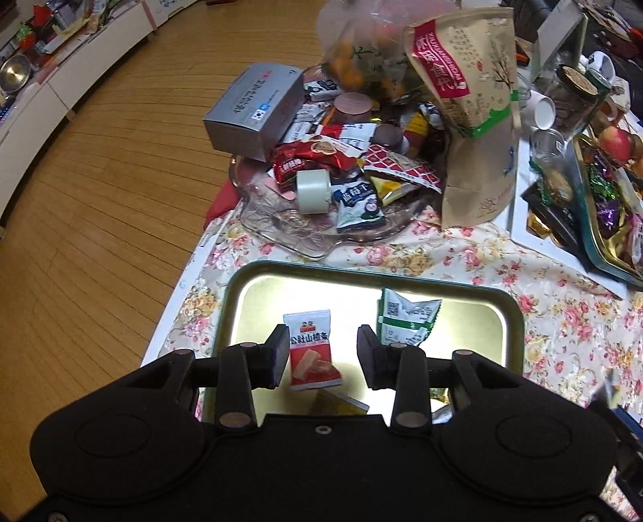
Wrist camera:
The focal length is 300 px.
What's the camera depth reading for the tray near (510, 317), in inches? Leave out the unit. 10.3
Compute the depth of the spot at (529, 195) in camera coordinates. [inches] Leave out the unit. 11.9
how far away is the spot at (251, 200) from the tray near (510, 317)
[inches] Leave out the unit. 11.8
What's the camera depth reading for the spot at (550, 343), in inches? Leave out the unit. 10.1
